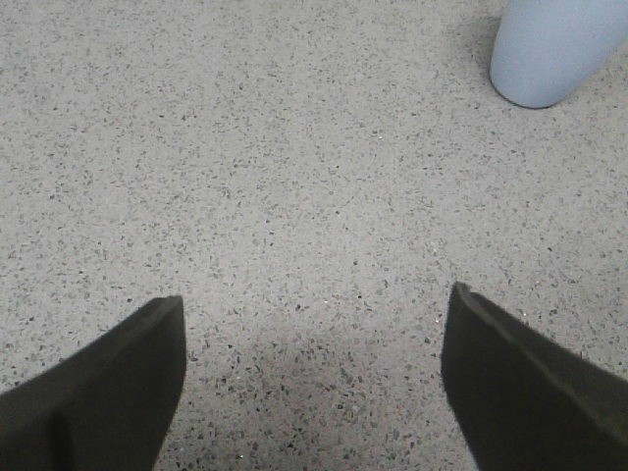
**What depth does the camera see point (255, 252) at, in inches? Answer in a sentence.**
Point (255, 252) sits 10.4 in from the camera.

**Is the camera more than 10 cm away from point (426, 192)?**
Yes

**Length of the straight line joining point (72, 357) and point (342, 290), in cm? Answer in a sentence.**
Measured point to point, point (72, 357) and point (342, 290) are 18.6 cm apart.

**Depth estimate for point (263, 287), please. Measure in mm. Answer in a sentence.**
The distance from the camera to point (263, 287) is 256 mm.

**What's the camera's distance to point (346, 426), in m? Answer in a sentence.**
From the lens, point (346, 426) is about 0.227 m away.

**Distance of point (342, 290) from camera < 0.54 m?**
Yes

